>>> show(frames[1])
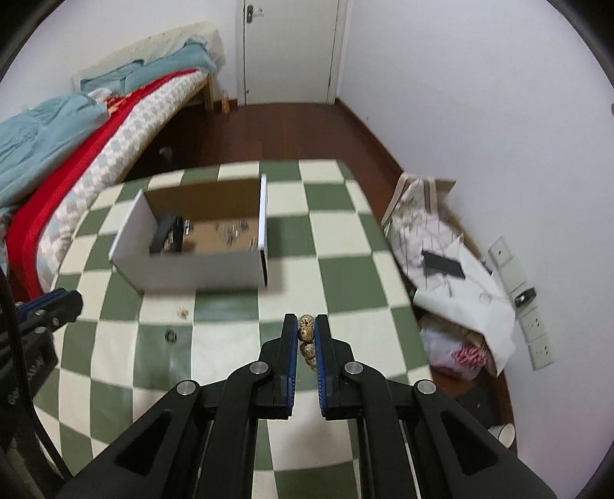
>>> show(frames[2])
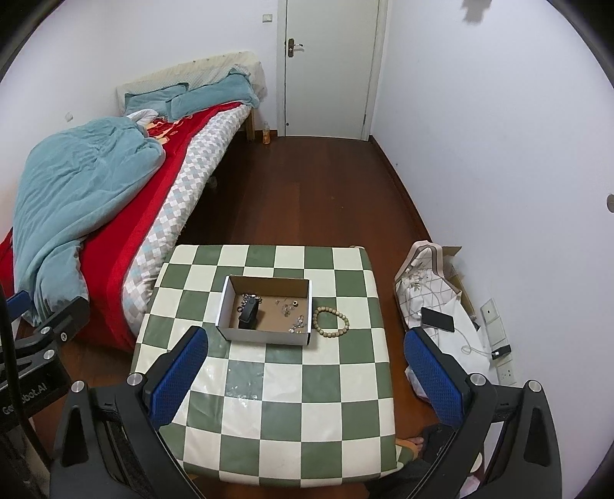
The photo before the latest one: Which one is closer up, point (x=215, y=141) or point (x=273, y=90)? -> Point (x=215, y=141)
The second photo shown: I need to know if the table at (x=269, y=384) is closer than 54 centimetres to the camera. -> Yes
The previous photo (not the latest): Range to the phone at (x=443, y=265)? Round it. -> 61 centimetres
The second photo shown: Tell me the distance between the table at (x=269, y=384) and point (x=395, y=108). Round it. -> 198 centimetres
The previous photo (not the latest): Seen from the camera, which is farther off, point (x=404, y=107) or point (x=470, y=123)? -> Point (x=404, y=107)
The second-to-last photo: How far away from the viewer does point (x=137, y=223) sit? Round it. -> 25 centimetres
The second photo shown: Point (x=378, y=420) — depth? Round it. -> 37 centimetres
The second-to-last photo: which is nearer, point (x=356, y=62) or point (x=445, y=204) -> Point (x=445, y=204)
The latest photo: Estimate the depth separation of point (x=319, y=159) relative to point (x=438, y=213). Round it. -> 75 centimetres
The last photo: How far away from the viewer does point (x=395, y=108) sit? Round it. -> 151 centimetres
